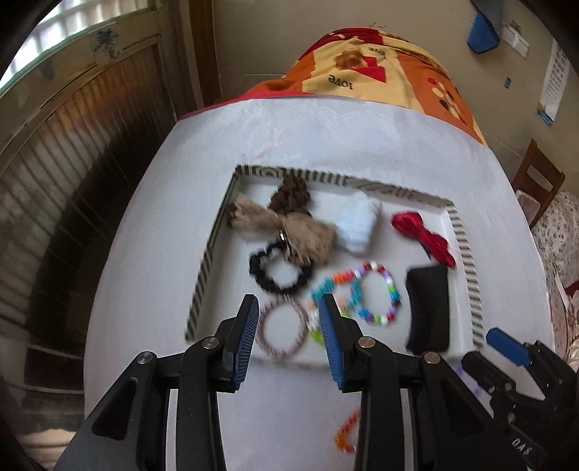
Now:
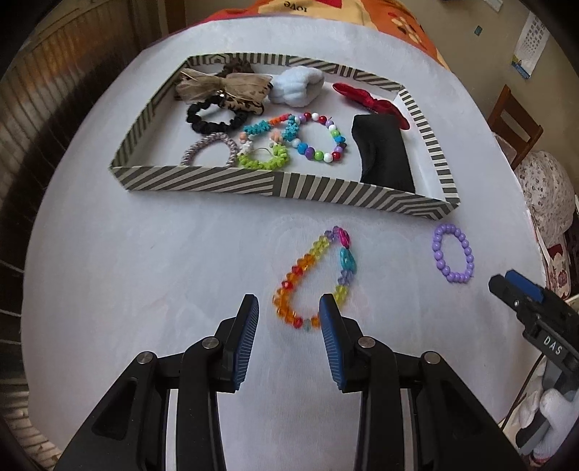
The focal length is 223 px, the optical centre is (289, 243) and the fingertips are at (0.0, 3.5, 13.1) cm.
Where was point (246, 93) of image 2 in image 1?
[311, 246]
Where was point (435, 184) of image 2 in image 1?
[467, 327]
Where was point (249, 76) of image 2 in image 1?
[313, 224]
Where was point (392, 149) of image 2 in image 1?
[438, 308]
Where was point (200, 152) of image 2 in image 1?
[269, 317]
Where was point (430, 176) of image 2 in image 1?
[464, 316]
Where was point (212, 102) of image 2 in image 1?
[273, 247]
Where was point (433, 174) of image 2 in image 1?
[467, 315]
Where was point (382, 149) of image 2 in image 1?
[431, 314]
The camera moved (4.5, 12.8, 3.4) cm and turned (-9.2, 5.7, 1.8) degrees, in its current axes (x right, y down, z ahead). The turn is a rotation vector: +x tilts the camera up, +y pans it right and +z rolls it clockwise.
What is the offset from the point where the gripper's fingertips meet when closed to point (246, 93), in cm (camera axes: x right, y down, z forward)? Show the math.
Match in image 1: (311, 246)
Lens distortion: too large to triangulate
Depth by eye ≈ 19.6 cm
Right of the camera ≈ -4.6 cm
Down from the camera ≈ -16.0 cm
Offset = (right, down, depth) − fingertips = (-4.6, -16.0, 19.6) − (0.0, 3.5, 13.1) = (-4.6, -19.5, 6.5) cm
If I closed now, would that point be between the fingertips? no
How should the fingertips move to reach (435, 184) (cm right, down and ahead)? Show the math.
Match in image 1: (467, 327)
Lens distortion: too large to triangulate
Depth by eye ≈ 20.5 cm
Right of the camera ≈ 16.3 cm
Down from the camera ≈ -6.5 cm
Offset = (right, down, depth) − fingertips = (16.3, -6.5, 20.5) − (0.0, 3.5, 13.1) = (16.3, -10.0, 7.4) cm
If I closed now, would that point be between the fingertips? no
